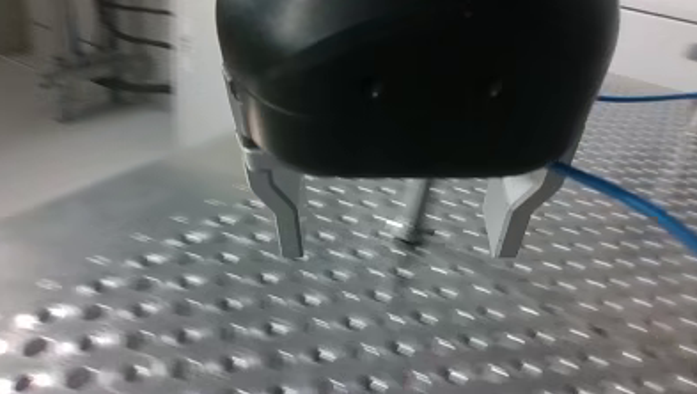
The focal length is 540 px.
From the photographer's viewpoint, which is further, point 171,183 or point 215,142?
point 215,142

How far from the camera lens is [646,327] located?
0.215 metres

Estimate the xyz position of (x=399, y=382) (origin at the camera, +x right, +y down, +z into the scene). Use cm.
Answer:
(1.7, 6.0, 17.3)

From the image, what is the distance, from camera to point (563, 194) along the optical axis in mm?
314

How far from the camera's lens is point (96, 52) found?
185.0 cm

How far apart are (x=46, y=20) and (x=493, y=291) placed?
241.4cm

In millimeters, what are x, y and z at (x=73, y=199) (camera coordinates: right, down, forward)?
(-119, 1, 237)

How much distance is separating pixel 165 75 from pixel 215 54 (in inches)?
19.12

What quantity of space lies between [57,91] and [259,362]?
1855 millimetres

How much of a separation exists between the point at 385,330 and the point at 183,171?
0.140 meters

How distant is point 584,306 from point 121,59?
194.5cm

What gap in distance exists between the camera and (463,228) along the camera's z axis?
0.264m

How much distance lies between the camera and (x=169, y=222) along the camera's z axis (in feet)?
0.762

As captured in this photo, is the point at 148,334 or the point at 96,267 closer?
the point at 148,334

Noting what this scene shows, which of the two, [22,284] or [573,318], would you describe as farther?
[573,318]

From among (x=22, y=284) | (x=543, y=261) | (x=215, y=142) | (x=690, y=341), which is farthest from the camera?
(x=215, y=142)

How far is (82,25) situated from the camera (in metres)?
1.844

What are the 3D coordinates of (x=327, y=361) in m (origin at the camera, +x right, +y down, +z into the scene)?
(-0.007, 0.054, 0.176)

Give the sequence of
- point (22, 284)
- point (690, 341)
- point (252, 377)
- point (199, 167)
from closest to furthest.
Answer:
point (252, 377) < point (22, 284) < point (690, 341) < point (199, 167)

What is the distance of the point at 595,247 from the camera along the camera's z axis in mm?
265

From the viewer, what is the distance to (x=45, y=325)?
0.568 feet

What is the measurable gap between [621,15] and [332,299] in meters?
0.979

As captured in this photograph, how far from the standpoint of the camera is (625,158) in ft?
1.247
